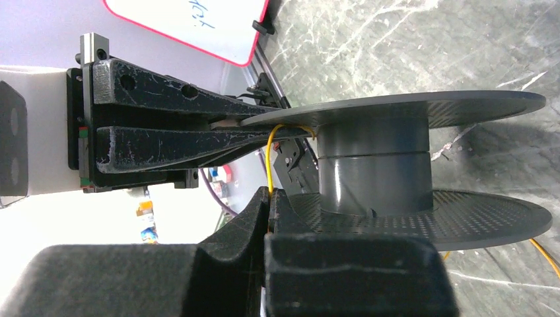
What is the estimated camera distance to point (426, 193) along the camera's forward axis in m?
0.19

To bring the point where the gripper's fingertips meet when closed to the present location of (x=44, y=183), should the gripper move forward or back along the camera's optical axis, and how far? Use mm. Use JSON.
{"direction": "back", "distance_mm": 23}

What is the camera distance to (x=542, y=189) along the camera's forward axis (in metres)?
0.21

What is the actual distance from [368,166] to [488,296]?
189mm

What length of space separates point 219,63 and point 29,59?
1.285 ft

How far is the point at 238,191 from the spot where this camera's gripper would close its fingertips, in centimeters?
69.0

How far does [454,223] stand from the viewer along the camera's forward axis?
0.504 feet

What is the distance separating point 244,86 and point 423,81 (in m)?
0.47

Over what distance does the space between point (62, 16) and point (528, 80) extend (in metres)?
0.71

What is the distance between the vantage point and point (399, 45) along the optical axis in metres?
0.30

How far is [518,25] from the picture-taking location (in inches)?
8.21

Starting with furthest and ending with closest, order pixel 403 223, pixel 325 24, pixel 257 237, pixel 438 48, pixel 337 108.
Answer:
pixel 325 24 → pixel 438 48 → pixel 403 223 → pixel 337 108 → pixel 257 237

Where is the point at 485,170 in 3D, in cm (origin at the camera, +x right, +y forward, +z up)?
(17.1, 24.2, -1.1)

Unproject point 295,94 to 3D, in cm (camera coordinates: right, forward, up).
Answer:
(1.8, 48.8, 10.6)

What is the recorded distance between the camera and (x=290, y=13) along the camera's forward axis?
0.47 metres

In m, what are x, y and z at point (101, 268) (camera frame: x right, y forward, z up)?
(-0.021, 0.032, -0.013)

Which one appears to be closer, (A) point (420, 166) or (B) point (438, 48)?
(A) point (420, 166)

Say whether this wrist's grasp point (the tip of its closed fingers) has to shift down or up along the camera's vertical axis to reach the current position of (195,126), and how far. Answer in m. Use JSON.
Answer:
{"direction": "up", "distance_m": 0.037}

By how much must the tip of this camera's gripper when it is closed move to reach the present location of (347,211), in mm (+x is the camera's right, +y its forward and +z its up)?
(48, 43, -18)

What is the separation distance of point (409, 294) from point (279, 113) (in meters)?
0.13

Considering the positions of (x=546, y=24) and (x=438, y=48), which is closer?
(x=546, y=24)

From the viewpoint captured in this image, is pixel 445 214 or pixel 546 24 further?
pixel 546 24

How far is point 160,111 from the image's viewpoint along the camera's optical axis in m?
0.15

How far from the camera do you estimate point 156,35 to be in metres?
0.64

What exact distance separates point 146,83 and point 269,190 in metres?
0.08

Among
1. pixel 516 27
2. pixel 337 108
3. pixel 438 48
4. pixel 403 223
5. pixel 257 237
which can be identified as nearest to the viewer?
pixel 257 237

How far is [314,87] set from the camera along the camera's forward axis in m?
0.44
